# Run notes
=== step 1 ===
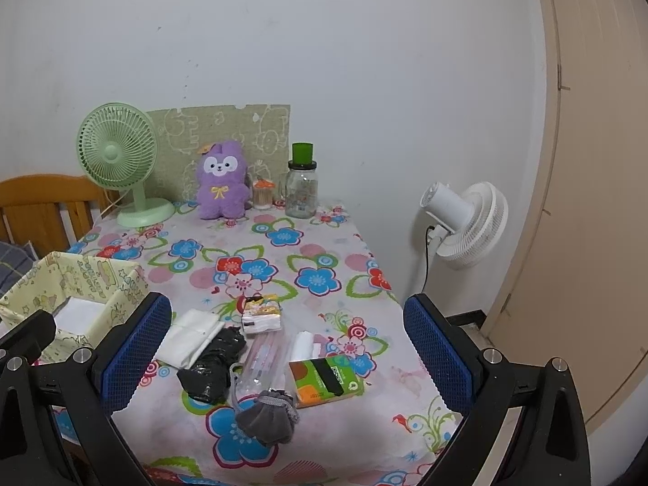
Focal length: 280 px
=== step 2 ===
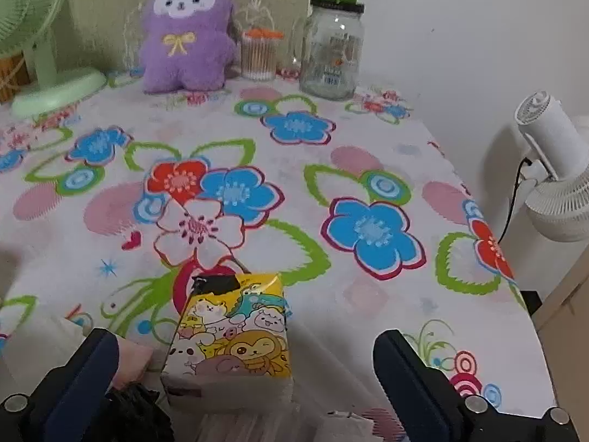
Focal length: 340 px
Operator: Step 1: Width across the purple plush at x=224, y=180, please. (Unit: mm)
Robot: 126
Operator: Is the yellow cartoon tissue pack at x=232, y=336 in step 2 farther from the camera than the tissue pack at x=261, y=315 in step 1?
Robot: No
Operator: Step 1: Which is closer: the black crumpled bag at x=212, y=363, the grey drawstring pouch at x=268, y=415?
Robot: grey drawstring pouch
